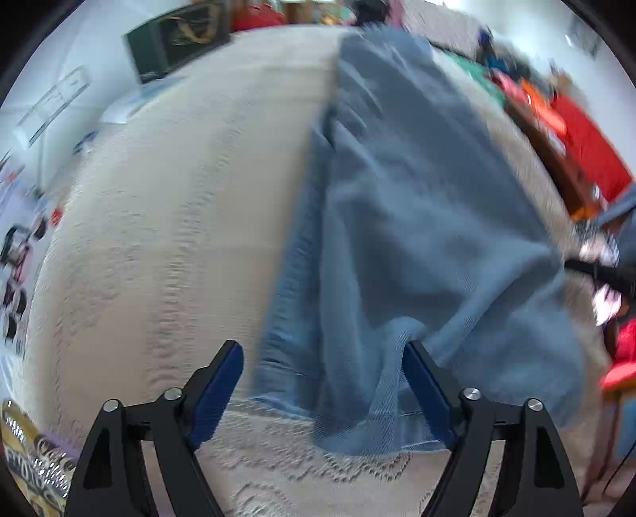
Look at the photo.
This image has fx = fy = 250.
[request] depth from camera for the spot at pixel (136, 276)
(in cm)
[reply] Around 13.7 centimetres
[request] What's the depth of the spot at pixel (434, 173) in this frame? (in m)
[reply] Around 0.174 metres
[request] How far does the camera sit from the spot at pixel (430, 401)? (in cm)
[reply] Around 7.3 centimetres
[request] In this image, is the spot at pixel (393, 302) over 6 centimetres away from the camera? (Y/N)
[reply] Y
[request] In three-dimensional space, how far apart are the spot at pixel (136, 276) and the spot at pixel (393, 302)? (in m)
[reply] Around 0.171 metres
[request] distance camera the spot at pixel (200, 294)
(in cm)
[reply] Around 13.5 centimetres
